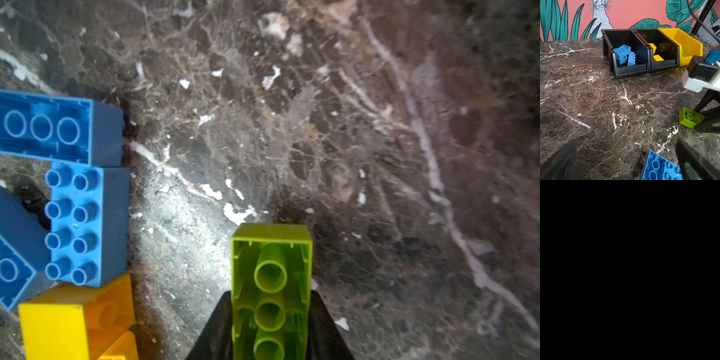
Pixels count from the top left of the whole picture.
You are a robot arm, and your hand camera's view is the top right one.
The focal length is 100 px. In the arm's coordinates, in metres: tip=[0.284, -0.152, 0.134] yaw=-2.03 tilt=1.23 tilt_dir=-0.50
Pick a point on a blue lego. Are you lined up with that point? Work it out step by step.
Blue lego: pixel (660, 168)
Where the gripper would land if lowered vertically: (616, 167)
Error right in the picture ≈ 0.074 m
Error up in the picture ≈ -0.003 m
Picture right, in the arm's axes = (cos(yaw), sin(yaw)) = (cos(-2.03), sin(-2.03)) = (-0.443, -0.896)
Picture up, in the arm's axes = (-sin(yaw), cos(yaw)) = (0.896, -0.443)
Move = error right × picture right + error up × picture up = 0.074 × (-0.443, -0.896) + (-0.003) × (0.896, -0.443) = (-0.035, -0.065) m
New position = tip + move = (0.284, -0.152) + (-0.035, -0.065) = (0.249, -0.217) m
Length of the move = √((-0.035)² + (-0.065)²) = 0.074 m
Lined up (within 0.02 m)? 0.074 ≥ 0.02, so no
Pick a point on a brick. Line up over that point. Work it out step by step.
Brick: pixel (689, 119)
Where the gripper would land if lowered vertically: (616, 167)
Error right in the picture ≈ 0.154 m
Error up in the picture ≈ 0.075 m
Picture right, in the arm's axes = (cos(yaw), sin(yaw)) = (cos(-2.03), sin(-2.03)) = (-0.443, -0.896)
Picture up, in the arm's axes = (-sin(yaw), cos(yaw)) = (0.896, -0.443)
Move = error right × picture right + error up × picture up = 0.154 × (-0.443, -0.896) + 0.075 × (0.896, -0.443) = (-0.001, -0.171) m
New position = tip + move = (0.284, -0.152) + (-0.001, -0.171) = (0.283, -0.323) m
Length of the move = √((-0.001)² + (-0.171)²) = 0.171 m
Already lined up (within 0.02 m)? 0.171 ≥ 0.02, so no
